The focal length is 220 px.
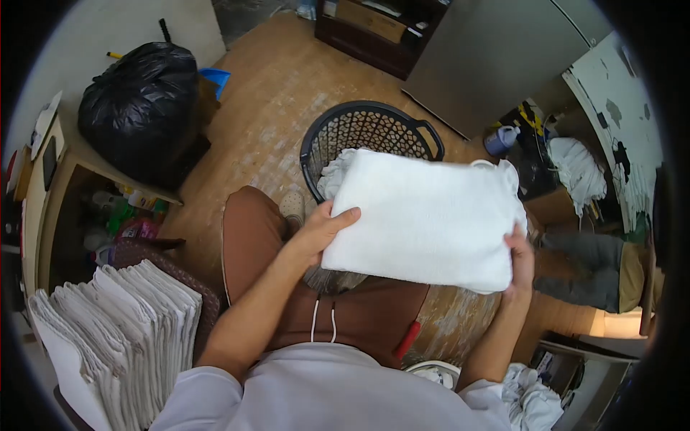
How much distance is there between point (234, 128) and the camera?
0.98 metres

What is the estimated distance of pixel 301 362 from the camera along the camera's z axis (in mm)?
279

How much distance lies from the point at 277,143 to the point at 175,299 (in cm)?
83.2

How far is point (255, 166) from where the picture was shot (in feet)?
3.14

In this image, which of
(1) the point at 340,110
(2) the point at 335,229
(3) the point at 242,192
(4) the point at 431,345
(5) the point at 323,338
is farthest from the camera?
(4) the point at 431,345

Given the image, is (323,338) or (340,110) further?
(340,110)

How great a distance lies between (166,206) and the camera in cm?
83.1

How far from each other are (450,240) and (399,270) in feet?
0.29

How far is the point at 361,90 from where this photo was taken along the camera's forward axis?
1100mm

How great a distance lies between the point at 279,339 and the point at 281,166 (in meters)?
0.78

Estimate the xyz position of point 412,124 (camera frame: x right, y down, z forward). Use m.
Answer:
(0.278, -0.331, 0.693)

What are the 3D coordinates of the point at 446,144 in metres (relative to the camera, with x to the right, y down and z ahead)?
(0.661, -0.433, 1.122)

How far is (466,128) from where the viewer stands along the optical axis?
3.544 ft

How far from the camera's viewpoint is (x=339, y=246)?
0.33 m

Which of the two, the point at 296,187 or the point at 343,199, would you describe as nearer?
the point at 343,199

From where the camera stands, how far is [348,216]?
33.9cm

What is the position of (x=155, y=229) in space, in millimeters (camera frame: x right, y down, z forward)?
(-897, 61, 829)

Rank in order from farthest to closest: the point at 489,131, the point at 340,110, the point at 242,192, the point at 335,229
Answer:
1. the point at 489,131
2. the point at 340,110
3. the point at 242,192
4. the point at 335,229

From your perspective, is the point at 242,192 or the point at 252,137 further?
the point at 252,137

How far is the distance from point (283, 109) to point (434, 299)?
1237 mm

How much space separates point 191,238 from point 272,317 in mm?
837

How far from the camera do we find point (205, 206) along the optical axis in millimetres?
916

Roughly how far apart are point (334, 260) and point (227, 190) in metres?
0.81
